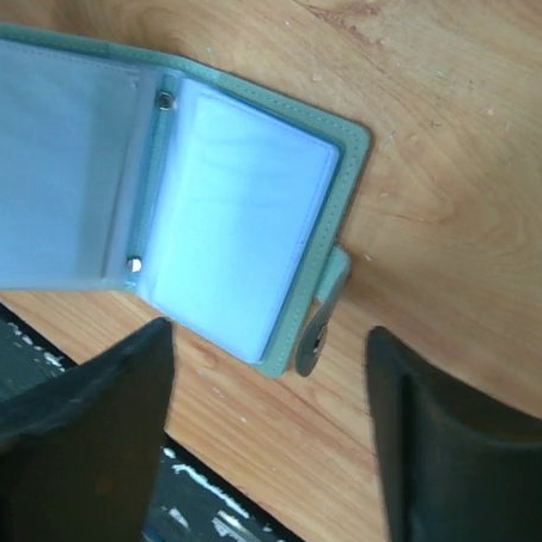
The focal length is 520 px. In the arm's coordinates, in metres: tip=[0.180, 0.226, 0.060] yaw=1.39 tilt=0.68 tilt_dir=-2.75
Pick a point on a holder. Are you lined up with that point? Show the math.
Holder: at (134, 182)
Where the gripper would land, going straight down: (320, 285)
Error right in the image ~ -0.073 m
Error up in the image ~ 0.036 m
Image right, in the arm's axes = (cos(yaw), sin(yaw)) = (cos(1.39), sin(1.39)) = (0.180, 0.984)
Image up, in the arm's axes = (-sin(yaw), cos(yaw)) = (-0.984, 0.180)
Move = error right * image right + error up * image up = -0.073 * (0.180, 0.984) + 0.036 * (-0.984, 0.180) = (-0.049, -0.065) m
Goal = tip + move = (0.180, 0.226) + (-0.049, -0.065) = (0.131, 0.161) m
Length of the move = sqrt((-0.049)**2 + (-0.065)**2) = 0.081 m
Lined up (within 0.02 m)? 0.081 >= 0.02, so no
